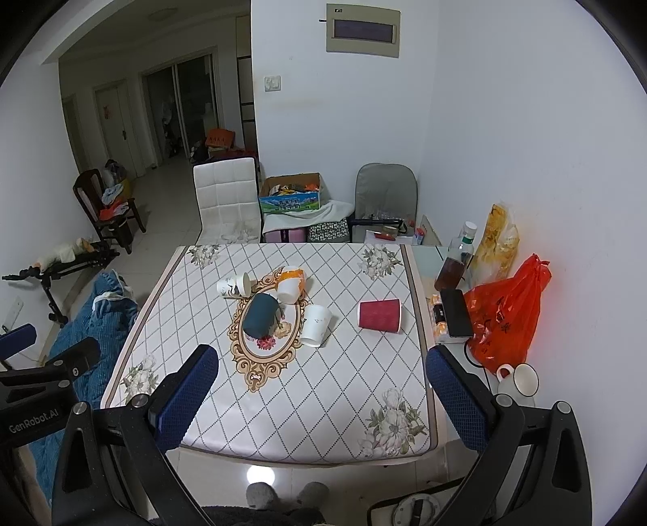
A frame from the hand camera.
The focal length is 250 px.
Sweeping across the picture rightward, which of the red cup at column 383, row 314 or the white paper cup at column 239, row 285 gets touched first?
A) the white paper cup
B) the red cup
Answer:
A
Going to the red cup at column 383, row 314 after the white paper cup at column 239, row 285, would the gripper head left or right?
A) right
B) left
Answer:
A
